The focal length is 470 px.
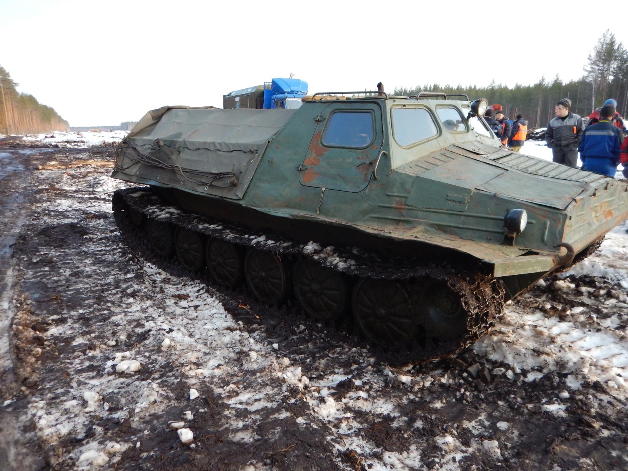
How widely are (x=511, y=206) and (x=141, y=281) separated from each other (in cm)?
490

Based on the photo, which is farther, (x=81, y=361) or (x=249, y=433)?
(x=81, y=361)

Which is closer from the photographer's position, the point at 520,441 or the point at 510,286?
the point at 520,441

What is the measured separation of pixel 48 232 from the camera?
8.84m

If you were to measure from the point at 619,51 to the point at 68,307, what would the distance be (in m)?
45.4

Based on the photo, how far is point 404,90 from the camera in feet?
194

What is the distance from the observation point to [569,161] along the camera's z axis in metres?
8.77

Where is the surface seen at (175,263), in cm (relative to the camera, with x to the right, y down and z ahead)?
(-210, 42, 714)

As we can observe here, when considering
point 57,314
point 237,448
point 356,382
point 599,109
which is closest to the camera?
point 237,448

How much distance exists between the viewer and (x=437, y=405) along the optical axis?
375 centimetres

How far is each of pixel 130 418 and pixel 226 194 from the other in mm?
2964

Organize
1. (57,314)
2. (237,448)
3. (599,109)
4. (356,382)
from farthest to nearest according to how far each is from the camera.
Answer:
(599,109) → (57,314) → (356,382) → (237,448)

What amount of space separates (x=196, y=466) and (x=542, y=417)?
8.24 ft

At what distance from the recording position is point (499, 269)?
3.39 metres

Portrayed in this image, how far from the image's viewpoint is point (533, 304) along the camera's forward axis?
5.29 meters

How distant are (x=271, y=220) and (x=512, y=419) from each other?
3.26 m

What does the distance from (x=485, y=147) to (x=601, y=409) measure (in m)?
3.24

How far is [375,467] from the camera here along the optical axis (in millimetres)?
3084

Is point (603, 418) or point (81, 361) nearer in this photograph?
point (603, 418)

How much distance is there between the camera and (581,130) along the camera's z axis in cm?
837

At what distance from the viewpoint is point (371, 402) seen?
3.82 m

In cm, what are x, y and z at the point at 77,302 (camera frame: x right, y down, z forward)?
(-290, 82, 576)

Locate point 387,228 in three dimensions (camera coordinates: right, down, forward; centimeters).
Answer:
(68, -6, 434)
